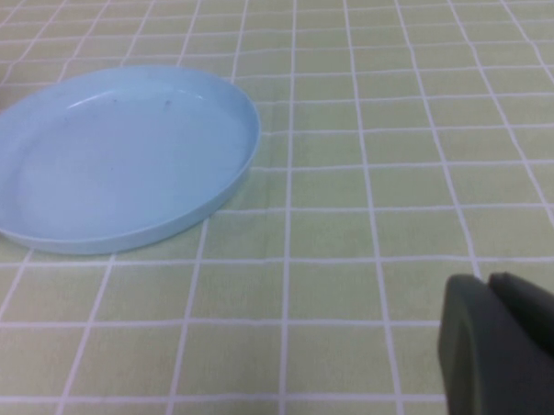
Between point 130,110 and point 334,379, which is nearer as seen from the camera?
point 334,379

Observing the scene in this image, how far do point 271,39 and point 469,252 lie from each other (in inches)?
12.96

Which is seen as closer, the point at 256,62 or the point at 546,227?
the point at 546,227

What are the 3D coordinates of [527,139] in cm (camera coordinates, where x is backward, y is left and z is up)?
(-40.3, -17.9, 4.9)

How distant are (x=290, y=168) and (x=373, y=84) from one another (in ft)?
0.451

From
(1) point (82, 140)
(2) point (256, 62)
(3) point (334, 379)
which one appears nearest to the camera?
(3) point (334, 379)

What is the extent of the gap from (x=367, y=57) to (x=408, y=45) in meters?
0.045

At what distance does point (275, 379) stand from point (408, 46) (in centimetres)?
37.5

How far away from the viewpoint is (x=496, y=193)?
14.10 inches

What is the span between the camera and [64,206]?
1.207 feet

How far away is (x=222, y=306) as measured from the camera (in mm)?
297

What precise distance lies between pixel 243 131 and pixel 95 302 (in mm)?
175

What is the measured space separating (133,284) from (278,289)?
0.082 m

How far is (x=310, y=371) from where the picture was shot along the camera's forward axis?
0.867ft

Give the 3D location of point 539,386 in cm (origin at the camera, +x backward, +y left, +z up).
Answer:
(-7.7, -3.6, -2.5)

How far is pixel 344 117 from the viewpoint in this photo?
1.438 ft

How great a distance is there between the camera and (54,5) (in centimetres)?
66.0

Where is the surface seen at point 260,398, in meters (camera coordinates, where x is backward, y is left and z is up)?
(-0.255, 0.008, -0.087)

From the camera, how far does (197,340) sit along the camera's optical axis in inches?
11.08

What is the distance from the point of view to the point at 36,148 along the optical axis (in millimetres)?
422

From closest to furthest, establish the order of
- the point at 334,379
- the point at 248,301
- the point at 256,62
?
the point at 334,379, the point at 248,301, the point at 256,62

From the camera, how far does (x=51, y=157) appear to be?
412mm

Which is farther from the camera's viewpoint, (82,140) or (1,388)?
(82,140)
